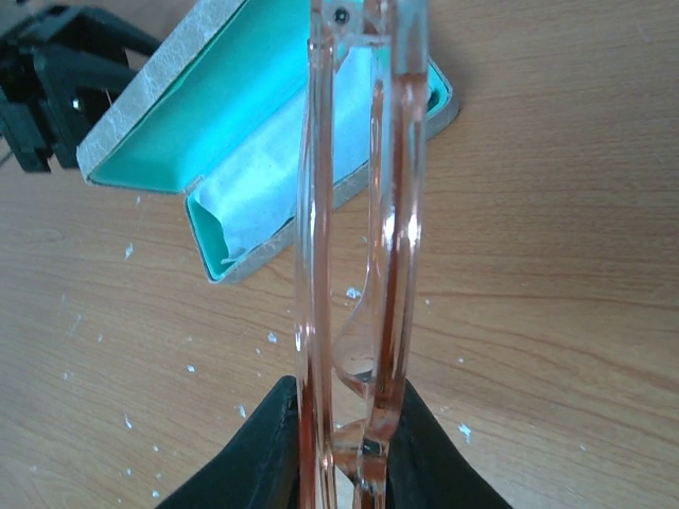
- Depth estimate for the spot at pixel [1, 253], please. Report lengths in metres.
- 0.422 metres.
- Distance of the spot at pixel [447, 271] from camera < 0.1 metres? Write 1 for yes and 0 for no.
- 0
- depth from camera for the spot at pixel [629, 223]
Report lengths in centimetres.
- 15.2 centimetres.
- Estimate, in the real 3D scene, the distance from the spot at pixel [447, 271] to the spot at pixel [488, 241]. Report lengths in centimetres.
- 2.2 centimetres.
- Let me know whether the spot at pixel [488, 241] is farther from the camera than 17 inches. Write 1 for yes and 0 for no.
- 0
